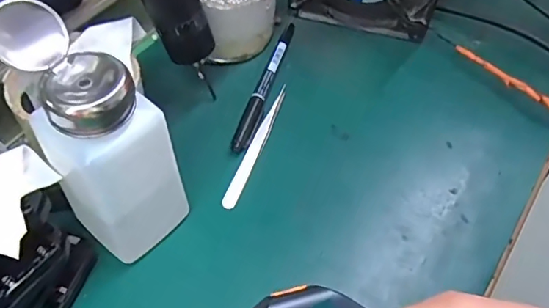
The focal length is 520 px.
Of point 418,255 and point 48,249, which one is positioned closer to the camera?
point 48,249

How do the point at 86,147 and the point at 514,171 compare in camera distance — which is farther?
the point at 514,171

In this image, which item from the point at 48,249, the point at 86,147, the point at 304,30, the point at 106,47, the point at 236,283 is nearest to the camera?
the point at 86,147

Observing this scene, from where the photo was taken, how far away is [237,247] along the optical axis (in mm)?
321

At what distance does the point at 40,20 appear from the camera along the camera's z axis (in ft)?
0.78

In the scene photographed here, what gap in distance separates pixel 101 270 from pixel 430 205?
21.3cm

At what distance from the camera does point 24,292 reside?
0.836 feet

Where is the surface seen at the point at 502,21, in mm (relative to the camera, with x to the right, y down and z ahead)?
(190, -111, 431)

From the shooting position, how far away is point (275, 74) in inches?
15.80

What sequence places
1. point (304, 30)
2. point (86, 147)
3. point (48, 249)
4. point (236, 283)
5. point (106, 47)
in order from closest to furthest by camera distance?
1. point (86, 147)
2. point (48, 249)
3. point (236, 283)
4. point (106, 47)
5. point (304, 30)

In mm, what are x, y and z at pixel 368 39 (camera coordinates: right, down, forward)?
(80, -99, 443)

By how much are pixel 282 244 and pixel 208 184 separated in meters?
0.07

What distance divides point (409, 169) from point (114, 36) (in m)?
0.22

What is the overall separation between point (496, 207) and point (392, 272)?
0.300 ft

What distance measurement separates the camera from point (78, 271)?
0.976ft

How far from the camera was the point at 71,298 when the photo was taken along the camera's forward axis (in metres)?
0.29

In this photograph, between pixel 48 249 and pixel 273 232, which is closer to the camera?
pixel 48 249

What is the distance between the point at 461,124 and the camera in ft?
1.29

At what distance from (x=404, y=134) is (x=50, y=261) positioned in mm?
253

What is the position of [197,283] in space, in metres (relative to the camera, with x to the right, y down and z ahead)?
(-0.046, 0.077, 0.307)

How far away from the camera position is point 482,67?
16.32 inches

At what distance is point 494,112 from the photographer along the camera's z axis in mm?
401

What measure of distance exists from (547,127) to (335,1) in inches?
7.79
